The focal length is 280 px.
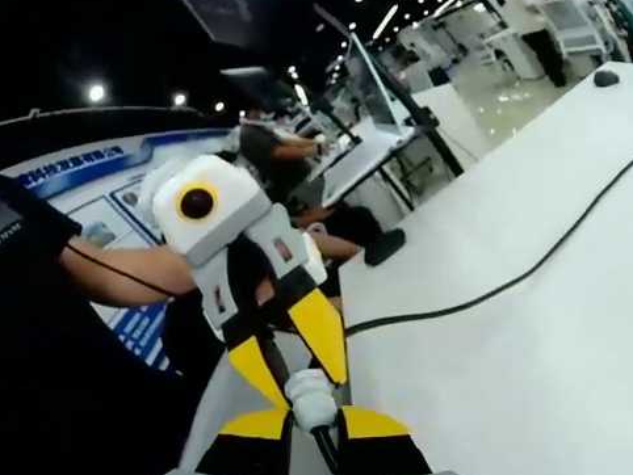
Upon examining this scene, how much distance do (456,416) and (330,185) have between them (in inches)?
25.07

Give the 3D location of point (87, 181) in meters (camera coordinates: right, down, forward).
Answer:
(-1.556, -0.454, 1.409)

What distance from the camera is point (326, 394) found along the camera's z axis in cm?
10.9

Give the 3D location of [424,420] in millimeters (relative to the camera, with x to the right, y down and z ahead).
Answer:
(115, 183, 224)

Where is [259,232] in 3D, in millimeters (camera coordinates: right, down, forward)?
(-40, -4, 194)

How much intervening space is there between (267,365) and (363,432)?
7.2 cm

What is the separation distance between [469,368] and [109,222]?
193.0 centimetres

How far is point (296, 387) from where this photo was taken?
0.11 m

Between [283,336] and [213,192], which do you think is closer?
[213,192]

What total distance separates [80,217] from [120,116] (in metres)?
1.11

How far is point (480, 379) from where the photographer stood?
21.8 centimetres

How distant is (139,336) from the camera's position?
49.30 inches

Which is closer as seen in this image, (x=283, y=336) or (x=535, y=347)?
(x=535, y=347)

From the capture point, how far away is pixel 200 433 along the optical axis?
0.23 m

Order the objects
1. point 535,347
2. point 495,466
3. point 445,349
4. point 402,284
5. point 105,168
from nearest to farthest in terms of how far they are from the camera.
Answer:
point 495,466
point 535,347
point 445,349
point 402,284
point 105,168

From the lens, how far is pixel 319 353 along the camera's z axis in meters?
0.13

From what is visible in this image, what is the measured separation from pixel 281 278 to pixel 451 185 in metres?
0.54

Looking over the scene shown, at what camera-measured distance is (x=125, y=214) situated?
1.58m

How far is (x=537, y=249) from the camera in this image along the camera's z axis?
0.904 ft

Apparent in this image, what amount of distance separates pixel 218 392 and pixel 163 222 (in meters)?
0.23

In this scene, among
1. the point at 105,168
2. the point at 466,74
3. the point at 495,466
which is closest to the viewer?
the point at 495,466

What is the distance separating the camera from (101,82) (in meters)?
1.47

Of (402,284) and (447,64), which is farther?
(447,64)
